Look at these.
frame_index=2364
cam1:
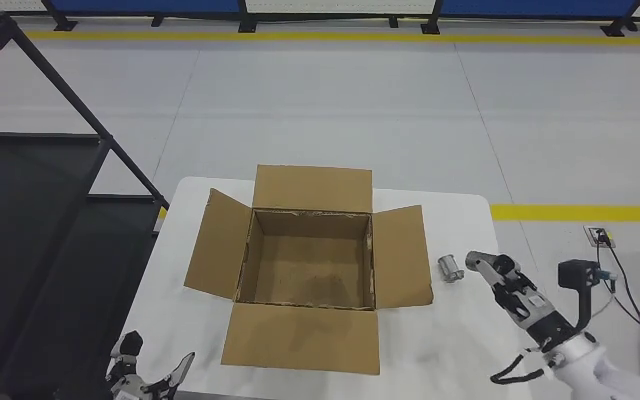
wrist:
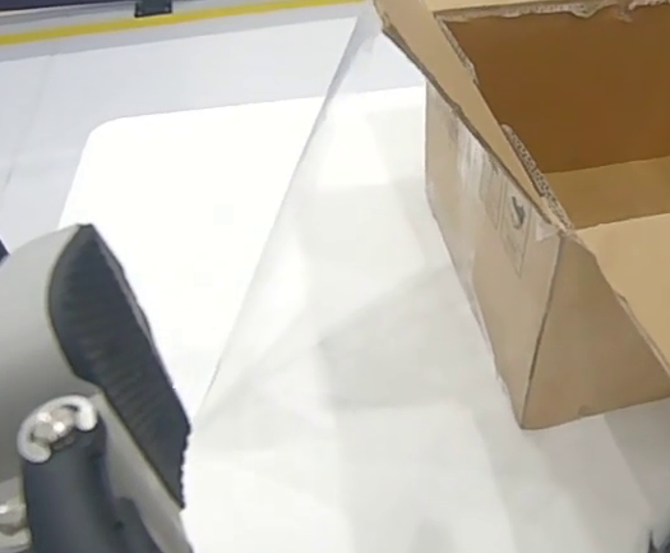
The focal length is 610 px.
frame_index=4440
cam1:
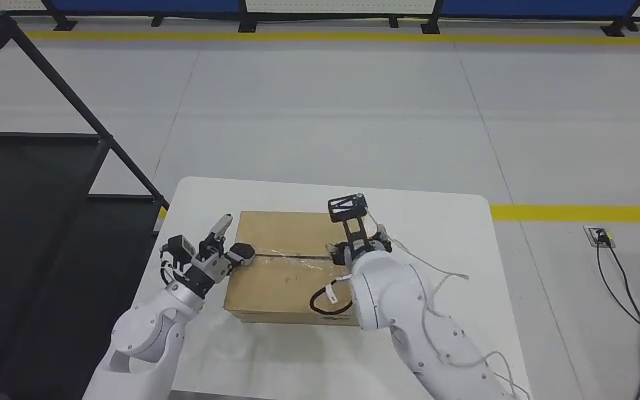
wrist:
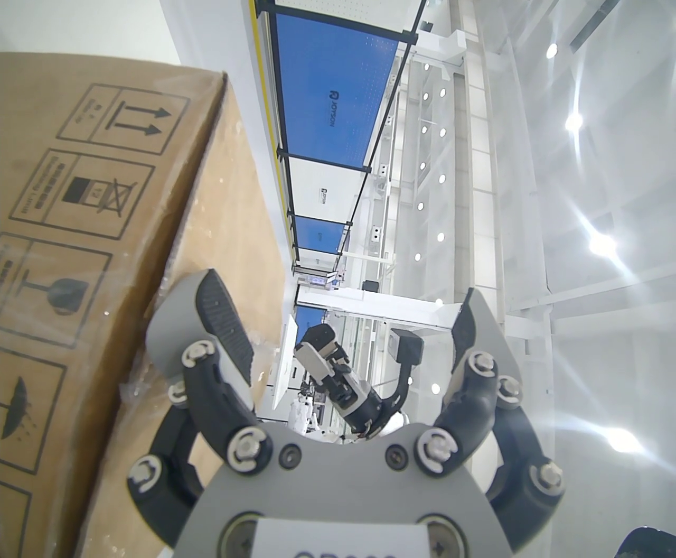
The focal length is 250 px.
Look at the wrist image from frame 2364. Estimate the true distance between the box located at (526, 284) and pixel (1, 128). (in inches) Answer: 78.1 inches
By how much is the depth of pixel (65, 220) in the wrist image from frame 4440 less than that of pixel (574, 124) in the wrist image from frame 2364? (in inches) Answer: 15.8 inches
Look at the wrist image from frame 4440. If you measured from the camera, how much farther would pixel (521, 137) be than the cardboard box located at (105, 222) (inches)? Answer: 163.1 inches
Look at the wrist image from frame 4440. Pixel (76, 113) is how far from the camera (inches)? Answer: 3.7 inches
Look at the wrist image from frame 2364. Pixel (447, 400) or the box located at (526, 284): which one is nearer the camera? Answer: the box located at (526, 284)
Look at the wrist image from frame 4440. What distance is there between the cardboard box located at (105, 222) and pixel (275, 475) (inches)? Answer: 3.9 inches
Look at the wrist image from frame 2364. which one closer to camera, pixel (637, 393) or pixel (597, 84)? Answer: pixel (637, 393)
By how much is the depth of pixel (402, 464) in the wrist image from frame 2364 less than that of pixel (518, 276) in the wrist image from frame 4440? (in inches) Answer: 154.0 inches
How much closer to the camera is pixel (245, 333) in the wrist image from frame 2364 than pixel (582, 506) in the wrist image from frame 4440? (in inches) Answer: 87.4 inches
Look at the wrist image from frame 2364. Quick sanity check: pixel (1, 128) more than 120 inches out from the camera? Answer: no
